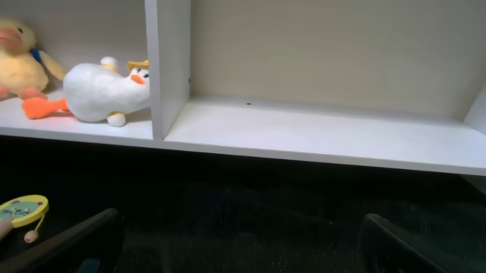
After rotating the image 360 degrees, is the white plush duck @ (105, 95) on the right or left of the yellow plush duck @ (24, 80)?
Right.

If the image were flipped so that left becomes right, which side of the white plush duck @ (105, 95) would the yellow plush duck @ (24, 80) be on, right or left?
Right.

